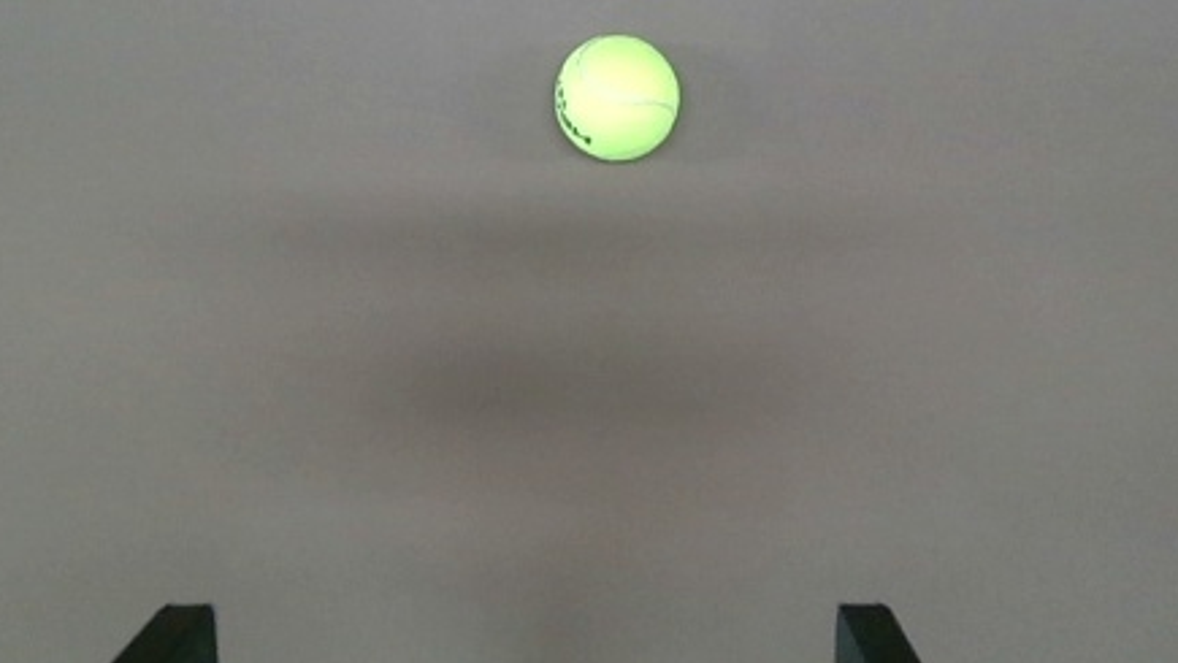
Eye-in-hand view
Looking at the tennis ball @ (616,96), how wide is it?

It measures about 66 mm.

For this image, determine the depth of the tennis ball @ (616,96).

The depth is 529 mm.

